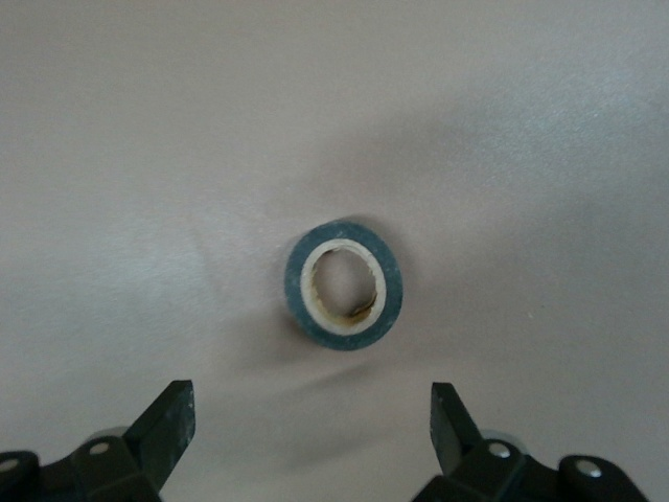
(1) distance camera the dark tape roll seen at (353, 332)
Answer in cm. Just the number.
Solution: 17.5
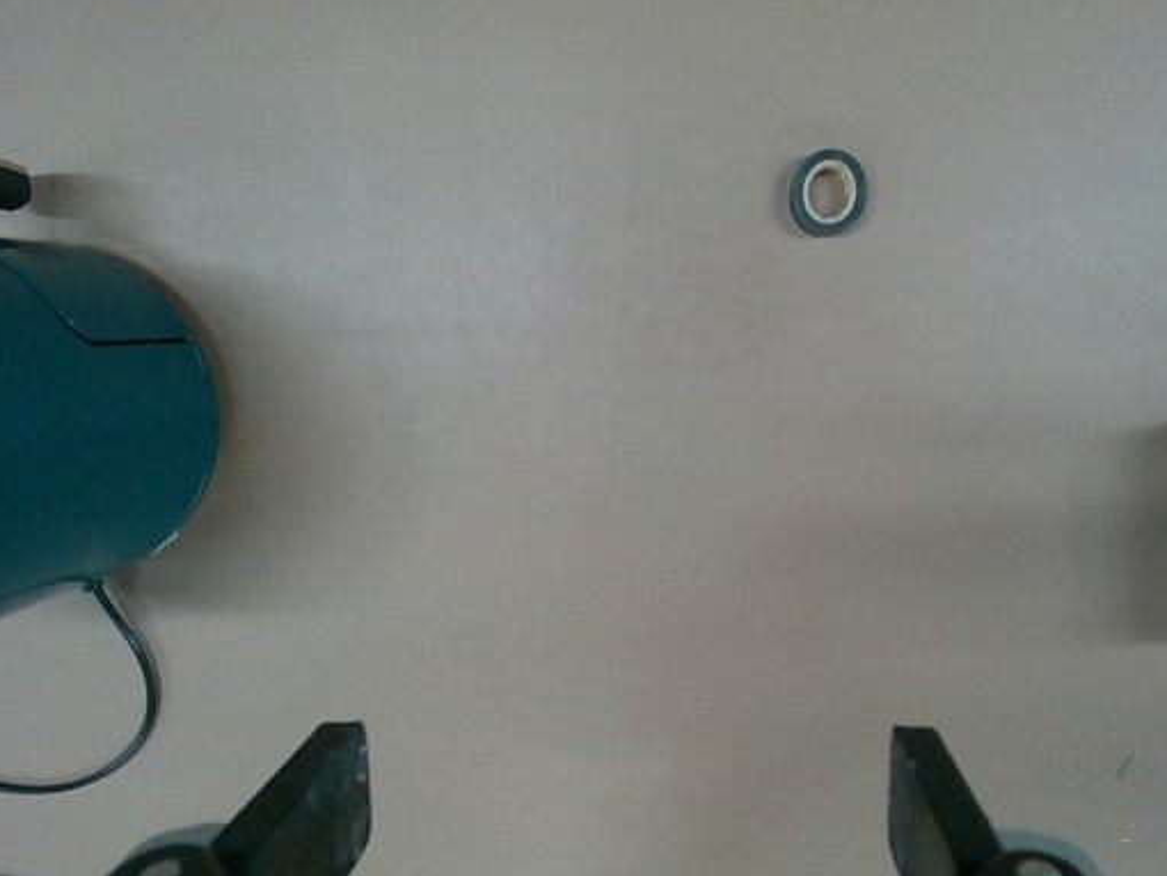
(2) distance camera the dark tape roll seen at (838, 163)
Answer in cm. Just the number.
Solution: 59.3
